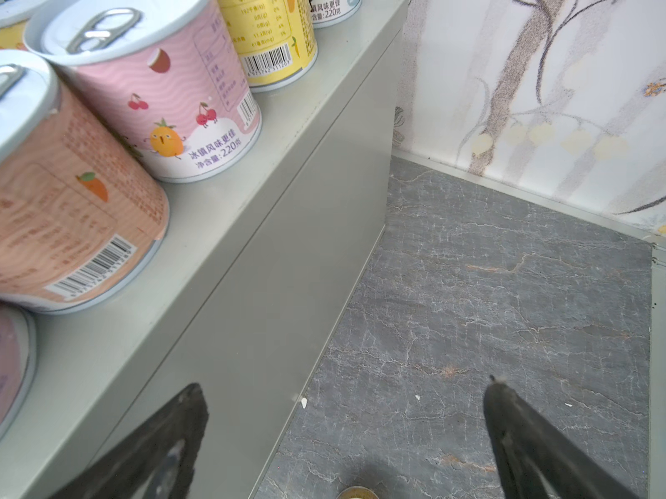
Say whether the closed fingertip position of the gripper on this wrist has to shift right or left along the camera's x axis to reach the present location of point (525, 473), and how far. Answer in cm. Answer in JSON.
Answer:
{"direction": "right", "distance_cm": 5.0}

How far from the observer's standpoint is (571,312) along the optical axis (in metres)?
0.433

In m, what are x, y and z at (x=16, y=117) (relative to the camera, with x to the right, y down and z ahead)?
(-0.095, -0.037, 0.087)

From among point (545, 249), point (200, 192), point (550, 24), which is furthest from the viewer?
point (545, 249)

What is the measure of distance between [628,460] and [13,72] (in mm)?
628

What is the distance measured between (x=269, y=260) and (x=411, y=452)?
0.346 meters

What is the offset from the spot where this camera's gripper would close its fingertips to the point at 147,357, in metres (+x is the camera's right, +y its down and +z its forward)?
(-0.080, -0.005, 0.026)

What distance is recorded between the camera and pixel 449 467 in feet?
1.208

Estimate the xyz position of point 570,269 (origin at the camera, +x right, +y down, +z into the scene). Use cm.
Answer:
(40.2, 3.1, 46.2)

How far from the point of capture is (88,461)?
0.376ft

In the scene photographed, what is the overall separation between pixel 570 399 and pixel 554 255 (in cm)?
21.5

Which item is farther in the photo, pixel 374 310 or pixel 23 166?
pixel 374 310

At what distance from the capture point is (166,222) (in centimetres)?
14.0

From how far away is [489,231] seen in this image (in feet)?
1.668

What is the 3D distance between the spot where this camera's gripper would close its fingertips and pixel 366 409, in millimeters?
355

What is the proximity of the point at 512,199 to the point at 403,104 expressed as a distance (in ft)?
0.910

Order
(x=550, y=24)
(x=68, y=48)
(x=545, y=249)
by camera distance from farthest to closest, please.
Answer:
(x=545, y=249)
(x=550, y=24)
(x=68, y=48)

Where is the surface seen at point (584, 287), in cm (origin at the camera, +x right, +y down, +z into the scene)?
(41.2, 5.8, 44.7)

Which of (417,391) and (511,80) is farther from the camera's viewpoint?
(511,80)

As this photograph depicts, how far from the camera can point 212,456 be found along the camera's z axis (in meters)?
0.223

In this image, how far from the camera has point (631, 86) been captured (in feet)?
1.211

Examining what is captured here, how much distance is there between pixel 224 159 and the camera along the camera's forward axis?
14.9 centimetres

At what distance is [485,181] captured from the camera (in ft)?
1.858

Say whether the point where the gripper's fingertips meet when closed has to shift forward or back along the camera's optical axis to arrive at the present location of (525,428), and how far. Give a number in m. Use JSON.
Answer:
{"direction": "back", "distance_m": 0.022}

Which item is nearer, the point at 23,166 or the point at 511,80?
the point at 23,166

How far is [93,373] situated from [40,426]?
0.020 m

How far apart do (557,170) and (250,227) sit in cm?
59.4
